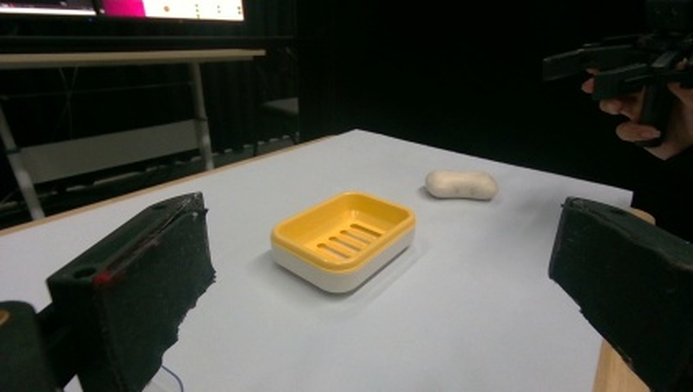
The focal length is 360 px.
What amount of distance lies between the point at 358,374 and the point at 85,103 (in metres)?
2.048

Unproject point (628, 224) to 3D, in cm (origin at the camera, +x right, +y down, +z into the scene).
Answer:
(5.9, 0.6, 7.4)

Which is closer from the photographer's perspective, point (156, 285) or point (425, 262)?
point (156, 285)

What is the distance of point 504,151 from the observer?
2.439ft

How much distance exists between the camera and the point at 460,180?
0.468 metres

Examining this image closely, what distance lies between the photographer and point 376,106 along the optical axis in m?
0.985

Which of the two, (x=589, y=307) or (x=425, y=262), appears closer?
(x=589, y=307)

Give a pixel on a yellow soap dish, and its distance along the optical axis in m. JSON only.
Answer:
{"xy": [344, 240], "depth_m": 0.357}

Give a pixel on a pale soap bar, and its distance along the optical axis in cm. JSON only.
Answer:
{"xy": [461, 183], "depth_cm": 46.7}

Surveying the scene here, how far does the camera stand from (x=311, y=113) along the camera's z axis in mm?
1204

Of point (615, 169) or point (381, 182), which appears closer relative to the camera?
point (381, 182)

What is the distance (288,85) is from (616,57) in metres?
2.263

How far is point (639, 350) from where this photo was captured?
0.067m

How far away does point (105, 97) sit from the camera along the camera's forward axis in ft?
5.786

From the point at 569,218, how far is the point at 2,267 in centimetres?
43.8

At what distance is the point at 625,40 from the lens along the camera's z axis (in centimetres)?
36.5

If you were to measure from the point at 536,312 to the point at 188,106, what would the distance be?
7.040ft

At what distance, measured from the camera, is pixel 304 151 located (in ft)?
2.156

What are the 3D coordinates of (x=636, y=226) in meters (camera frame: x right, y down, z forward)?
(0.060, 0.006, 0.073)
